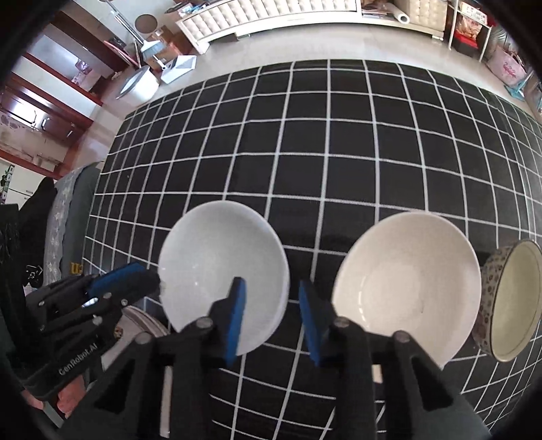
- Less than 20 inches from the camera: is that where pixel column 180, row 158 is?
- Yes.
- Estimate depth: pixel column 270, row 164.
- 7.9 inches.
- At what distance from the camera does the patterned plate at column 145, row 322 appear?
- 6.4 inches.
